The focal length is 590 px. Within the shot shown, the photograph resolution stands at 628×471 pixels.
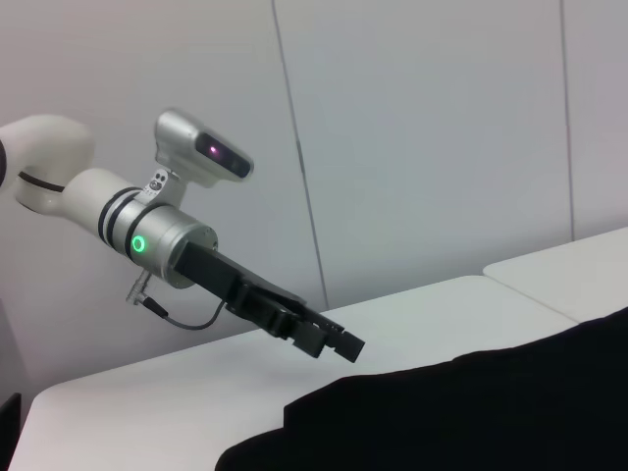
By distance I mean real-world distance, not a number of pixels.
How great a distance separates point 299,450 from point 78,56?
541 millimetres

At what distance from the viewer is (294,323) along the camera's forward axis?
1.651 feet

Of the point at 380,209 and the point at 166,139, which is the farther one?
the point at 380,209

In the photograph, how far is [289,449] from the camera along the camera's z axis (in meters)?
0.510

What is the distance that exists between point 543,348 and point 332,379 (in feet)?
0.719

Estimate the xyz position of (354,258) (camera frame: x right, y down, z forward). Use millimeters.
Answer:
(52, 31, 883)

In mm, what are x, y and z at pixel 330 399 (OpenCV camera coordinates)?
(10, 157, 576)

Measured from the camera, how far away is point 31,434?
62.7cm

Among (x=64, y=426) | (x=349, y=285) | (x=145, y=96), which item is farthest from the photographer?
(x=349, y=285)

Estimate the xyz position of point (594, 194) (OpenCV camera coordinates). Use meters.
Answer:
(0.426, -0.066, 0.932)

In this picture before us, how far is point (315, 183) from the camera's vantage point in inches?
33.09

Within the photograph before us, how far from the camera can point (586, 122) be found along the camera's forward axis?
2.935 feet

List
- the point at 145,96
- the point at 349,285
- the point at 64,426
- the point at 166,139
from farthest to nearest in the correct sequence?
the point at 349,285, the point at 145,96, the point at 64,426, the point at 166,139

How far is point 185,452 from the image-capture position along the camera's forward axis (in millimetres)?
548

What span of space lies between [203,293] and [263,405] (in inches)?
11.20

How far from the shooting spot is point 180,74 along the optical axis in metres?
0.765

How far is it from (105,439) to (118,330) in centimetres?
25.6

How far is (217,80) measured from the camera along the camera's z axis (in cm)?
77.7

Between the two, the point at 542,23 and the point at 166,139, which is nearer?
the point at 166,139

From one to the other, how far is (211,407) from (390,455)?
8.54 inches

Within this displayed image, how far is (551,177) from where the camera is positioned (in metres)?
0.909

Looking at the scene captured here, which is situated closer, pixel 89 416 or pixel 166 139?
pixel 166 139

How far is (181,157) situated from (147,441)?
0.900 feet
